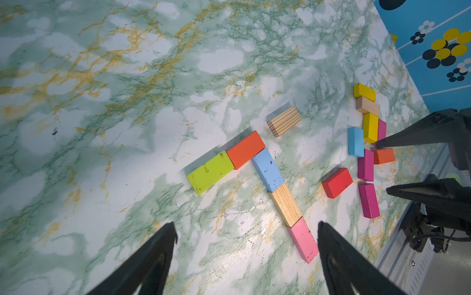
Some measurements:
**What would the light blue block at (x=264, y=162) measure tip to tip, in centimetres? Use a full sentence.**
The longest side of the light blue block at (x=264, y=162) is approximately 6.0 cm.

**Estimate the pink block at (x=300, y=232)'s real width, not how big it looks in the image. Report lengths in centimetres. Use a full sentence.**
Width-wise, the pink block at (x=300, y=232) comes in at 3.2 cm.

**What width must the gripper clear to close on the light blue block at (x=264, y=162), in centimetres? Use a full sentence.**
The light blue block at (x=264, y=162) measures 3.2 cm across.

**how far away is the light blue block at (x=264, y=162) from the camera in this shot
Report lengths in centimetres. Use a full sentence.**
The light blue block at (x=264, y=162) has a depth from the camera of 25.9 cm.

**If I'm looking through this camera, how far away is the green block at (x=208, y=173), in centimetres? Use a full sentence.**
The estimated depth of the green block at (x=208, y=173) from the camera is 22.4 cm.

